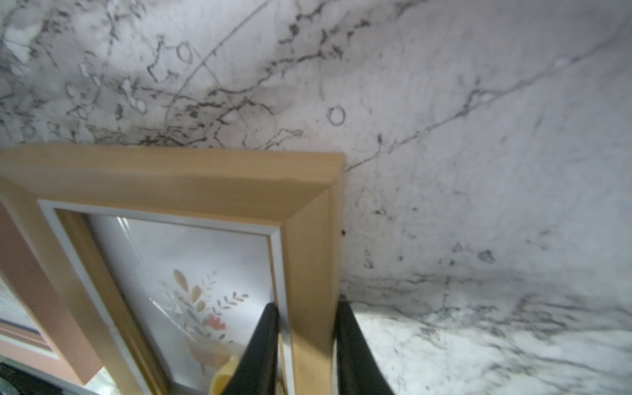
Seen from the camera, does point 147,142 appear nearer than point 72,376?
Yes

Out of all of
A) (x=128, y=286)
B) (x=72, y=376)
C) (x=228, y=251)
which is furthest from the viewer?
(x=72, y=376)

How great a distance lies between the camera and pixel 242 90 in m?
0.074

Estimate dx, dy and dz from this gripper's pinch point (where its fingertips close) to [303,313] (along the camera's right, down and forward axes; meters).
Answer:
(-0.003, -0.010, -0.016)

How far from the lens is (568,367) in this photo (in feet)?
0.271

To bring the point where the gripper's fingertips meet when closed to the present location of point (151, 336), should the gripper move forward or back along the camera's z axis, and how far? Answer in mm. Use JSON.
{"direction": "forward", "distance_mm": 37}

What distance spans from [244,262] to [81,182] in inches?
2.52

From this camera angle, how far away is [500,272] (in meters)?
0.075

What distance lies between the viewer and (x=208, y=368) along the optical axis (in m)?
0.135

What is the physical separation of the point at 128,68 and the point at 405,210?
11.1cm

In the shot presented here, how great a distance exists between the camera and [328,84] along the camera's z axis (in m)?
0.067

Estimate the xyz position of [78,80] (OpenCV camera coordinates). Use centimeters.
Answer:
(-9.3, -4.2, 8.9)

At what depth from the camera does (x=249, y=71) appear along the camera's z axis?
0.071 metres

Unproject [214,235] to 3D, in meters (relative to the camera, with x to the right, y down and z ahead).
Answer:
(-0.038, 0.016, 0.089)

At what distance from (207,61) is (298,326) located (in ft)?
0.301

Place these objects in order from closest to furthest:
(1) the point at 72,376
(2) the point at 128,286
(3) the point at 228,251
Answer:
(3) the point at 228,251
(2) the point at 128,286
(1) the point at 72,376

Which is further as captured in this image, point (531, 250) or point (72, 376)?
point (72, 376)

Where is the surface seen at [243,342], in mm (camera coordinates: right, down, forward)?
(-34, 72, 115)

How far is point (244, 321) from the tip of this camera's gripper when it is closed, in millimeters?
35

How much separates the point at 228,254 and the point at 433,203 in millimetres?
79

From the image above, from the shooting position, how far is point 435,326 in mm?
92

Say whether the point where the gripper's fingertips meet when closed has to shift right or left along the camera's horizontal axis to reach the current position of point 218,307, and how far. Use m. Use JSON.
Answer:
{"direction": "left", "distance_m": 0.045}

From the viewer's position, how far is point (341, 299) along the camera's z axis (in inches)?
3.90

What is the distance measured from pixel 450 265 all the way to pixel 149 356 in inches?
6.94

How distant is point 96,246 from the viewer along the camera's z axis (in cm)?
10.5

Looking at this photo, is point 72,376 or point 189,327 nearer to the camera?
point 189,327

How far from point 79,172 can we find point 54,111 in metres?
0.041
